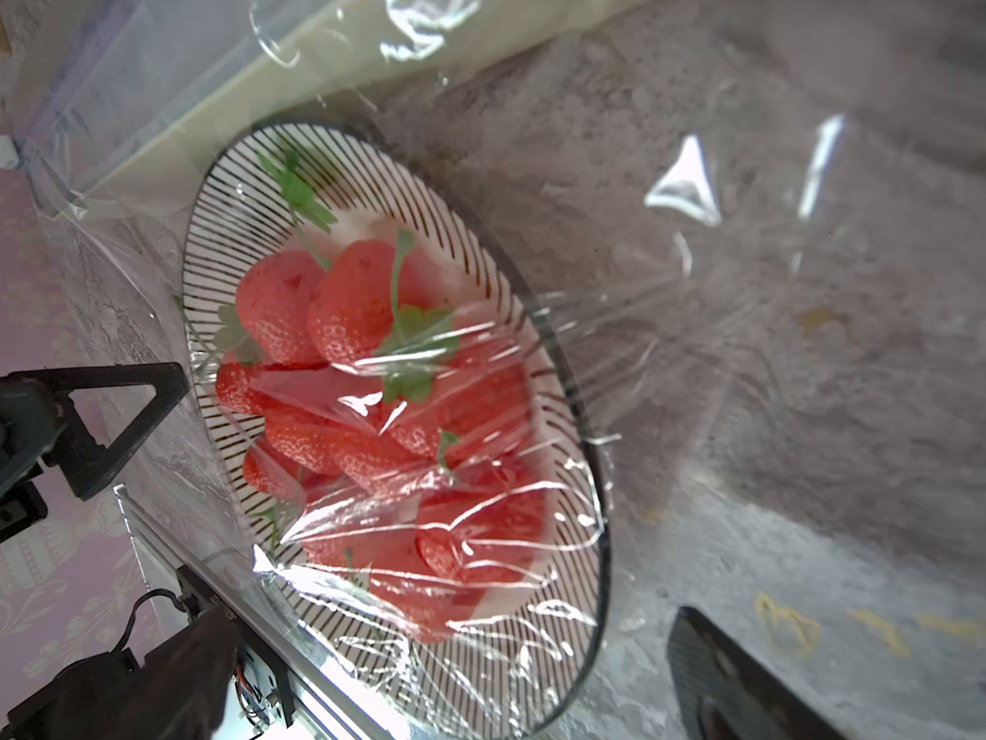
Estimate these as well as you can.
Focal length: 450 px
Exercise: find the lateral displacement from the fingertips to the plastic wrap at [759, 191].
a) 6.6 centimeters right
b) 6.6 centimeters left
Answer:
a) 6.6 centimeters right
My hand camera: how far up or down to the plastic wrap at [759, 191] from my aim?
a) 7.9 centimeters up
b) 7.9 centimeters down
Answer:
a) 7.9 centimeters up
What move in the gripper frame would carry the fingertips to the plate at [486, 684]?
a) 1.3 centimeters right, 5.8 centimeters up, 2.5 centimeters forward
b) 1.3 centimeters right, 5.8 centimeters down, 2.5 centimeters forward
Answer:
b) 1.3 centimeters right, 5.8 centimeters down, 2.5 centimeters forward
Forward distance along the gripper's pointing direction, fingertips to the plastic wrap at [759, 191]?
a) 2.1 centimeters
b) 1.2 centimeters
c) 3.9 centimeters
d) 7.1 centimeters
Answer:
c) 3.9 centimeters
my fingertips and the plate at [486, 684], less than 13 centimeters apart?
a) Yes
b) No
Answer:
a) Yes
